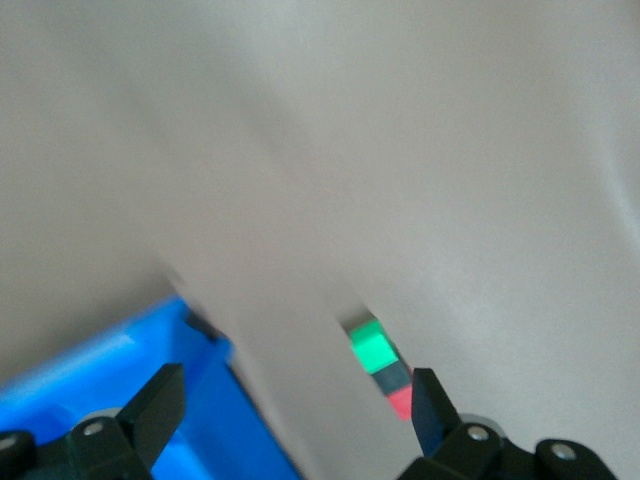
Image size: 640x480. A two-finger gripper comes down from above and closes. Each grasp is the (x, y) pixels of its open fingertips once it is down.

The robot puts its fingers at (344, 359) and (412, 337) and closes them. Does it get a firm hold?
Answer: Yes

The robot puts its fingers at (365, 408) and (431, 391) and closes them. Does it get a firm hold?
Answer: No

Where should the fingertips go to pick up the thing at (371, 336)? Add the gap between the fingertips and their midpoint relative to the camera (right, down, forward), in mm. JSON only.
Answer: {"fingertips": [[369, 381], [416, 358]], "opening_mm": 57, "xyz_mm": [76, 138, 424]}

